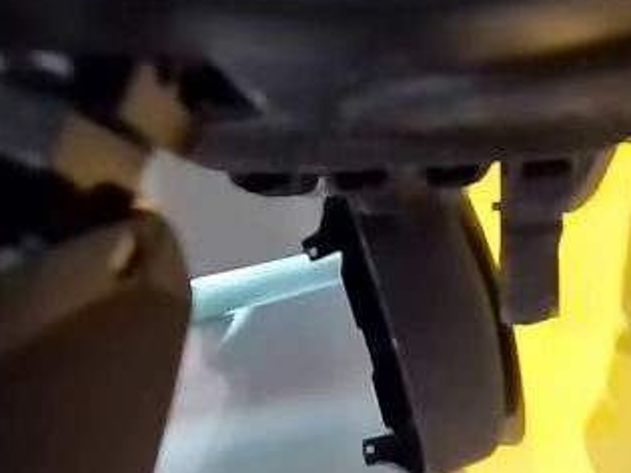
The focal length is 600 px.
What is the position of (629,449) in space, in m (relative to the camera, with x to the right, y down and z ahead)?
(0.090, 0.061, 0.165)

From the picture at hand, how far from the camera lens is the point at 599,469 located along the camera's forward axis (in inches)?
7.06

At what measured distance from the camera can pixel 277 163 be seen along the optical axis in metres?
0.079

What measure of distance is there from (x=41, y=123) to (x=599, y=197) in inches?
5.58

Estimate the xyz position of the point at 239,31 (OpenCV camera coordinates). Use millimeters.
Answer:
(-6, -17, 54)

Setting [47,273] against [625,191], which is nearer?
[47,273]

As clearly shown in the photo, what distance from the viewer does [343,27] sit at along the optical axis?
53mm

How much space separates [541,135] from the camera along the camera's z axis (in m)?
0.070

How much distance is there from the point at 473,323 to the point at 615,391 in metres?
0.045

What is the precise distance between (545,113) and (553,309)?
79 millimetres

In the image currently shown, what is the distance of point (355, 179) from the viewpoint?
0.102 m

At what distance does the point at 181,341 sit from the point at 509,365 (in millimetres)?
145

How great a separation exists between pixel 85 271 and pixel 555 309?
105mm

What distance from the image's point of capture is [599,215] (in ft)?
0.525

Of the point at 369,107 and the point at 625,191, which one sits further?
the point at 625,191

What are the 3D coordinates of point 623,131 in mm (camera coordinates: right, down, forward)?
(35, -12, 69)

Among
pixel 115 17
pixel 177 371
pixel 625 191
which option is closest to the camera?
pixel 115 17

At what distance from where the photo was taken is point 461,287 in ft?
0.603

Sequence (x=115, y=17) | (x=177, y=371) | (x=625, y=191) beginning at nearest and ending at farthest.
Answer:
1. (x=115, y=17)
2. (x=177, y=371)
3. (x=625, y=191)

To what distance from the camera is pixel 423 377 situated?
18.2cm

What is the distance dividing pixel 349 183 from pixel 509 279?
1.89 inches

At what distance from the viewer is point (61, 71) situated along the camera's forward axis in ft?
0.195

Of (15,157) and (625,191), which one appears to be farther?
(625,191)
